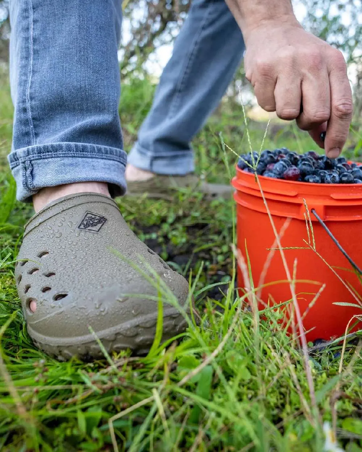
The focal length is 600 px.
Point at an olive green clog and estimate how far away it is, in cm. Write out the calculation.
Location: (93, 281)
Endpoints: (28, 222), (165, 339)
Size in the image = sqrt((165 - 28)^2 + (339 - 222)^2) = 180 px
Physical size: about 15.0 cm
Depth = focal length * physical size / size in the image = 600 * 15.0 / 180 = 50.0 cm
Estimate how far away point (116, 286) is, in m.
0.485
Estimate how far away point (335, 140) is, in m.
0.601
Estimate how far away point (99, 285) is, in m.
0.492
